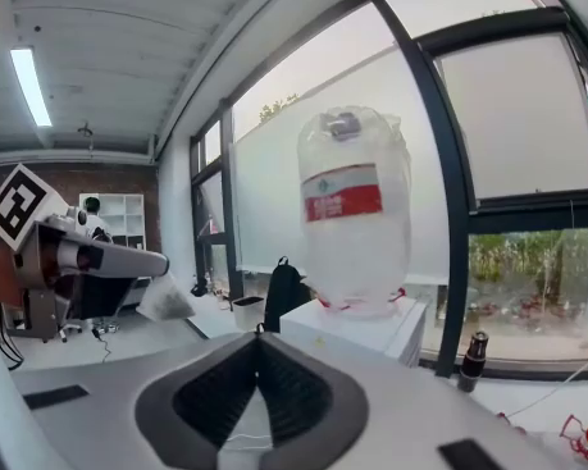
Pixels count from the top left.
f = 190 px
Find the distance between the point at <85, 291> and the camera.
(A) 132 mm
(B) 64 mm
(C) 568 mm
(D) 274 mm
(A) 132 mm
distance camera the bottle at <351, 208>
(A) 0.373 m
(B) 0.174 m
(A) 0.373 m
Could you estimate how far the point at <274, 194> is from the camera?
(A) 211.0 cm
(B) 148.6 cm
(B) 148.6 cm
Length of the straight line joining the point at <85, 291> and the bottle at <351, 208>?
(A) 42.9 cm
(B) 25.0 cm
(A) 42.9 cm
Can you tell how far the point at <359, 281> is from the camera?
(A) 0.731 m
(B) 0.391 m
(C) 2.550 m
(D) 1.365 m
(B) 0.391 m
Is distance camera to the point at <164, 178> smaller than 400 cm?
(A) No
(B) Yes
(B) Yes
